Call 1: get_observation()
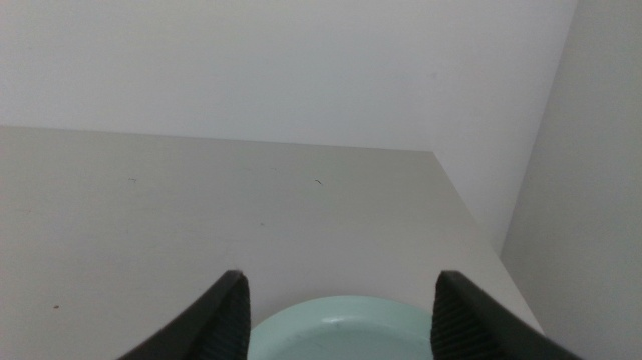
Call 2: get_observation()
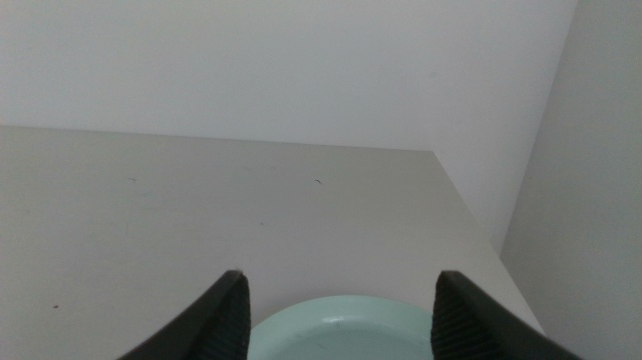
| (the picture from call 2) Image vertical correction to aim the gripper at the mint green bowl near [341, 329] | Down |
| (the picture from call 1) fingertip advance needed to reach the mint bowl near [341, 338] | 0.165 metres |
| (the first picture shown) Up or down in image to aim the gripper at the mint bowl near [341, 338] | Down |
